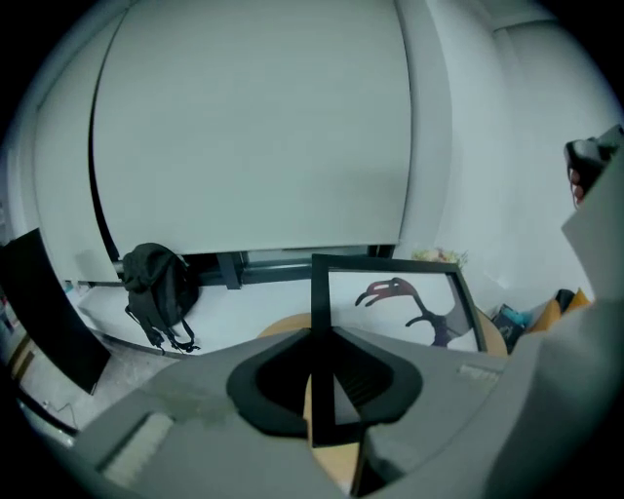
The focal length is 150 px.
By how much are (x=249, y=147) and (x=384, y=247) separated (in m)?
0.86

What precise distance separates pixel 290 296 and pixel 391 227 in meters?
0.62

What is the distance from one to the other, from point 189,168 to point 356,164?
0.66 m

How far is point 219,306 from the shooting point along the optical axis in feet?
2.00

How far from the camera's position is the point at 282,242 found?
62.3 cm

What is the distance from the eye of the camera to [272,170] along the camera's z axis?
49.0 centimetres

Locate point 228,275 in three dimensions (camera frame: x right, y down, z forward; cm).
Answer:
(-42.6, 12.0, 66.8)

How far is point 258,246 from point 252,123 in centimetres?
48.0

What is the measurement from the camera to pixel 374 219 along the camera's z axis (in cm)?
65.6

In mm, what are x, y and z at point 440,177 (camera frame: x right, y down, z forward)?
(509, -298, 450)

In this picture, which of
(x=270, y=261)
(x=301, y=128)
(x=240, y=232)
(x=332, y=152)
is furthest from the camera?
(x=270, y=261)

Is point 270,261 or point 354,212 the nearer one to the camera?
point 354,212

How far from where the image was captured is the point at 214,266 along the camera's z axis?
0.74 m

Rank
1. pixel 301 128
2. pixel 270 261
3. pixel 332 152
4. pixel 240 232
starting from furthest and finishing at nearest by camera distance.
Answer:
pixel 270 261
pixel 240 232
pixel 332 152
pixel 301 128

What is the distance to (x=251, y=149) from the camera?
1.448ft

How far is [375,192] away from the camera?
0.60 m

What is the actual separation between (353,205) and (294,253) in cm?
47.7

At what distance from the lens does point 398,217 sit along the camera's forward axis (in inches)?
26.46

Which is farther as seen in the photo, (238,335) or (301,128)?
(238,335)

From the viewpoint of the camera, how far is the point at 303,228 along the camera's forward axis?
614mm

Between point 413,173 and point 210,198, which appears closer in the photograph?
point 210,198

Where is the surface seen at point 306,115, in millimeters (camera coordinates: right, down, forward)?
(-28, -494, 421)

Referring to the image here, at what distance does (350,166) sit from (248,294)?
2.512 ft
